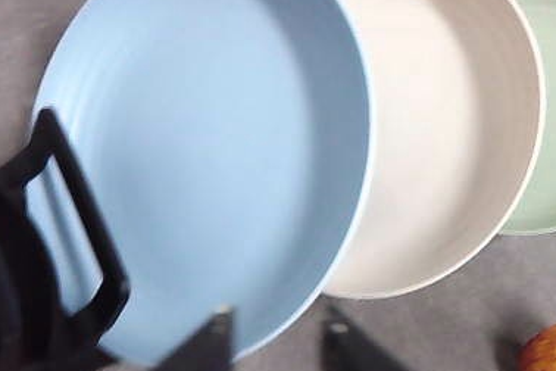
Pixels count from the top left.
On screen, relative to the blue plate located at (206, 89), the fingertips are lower.
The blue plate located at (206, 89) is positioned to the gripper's left.
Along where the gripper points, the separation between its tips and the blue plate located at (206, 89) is 221 mm.
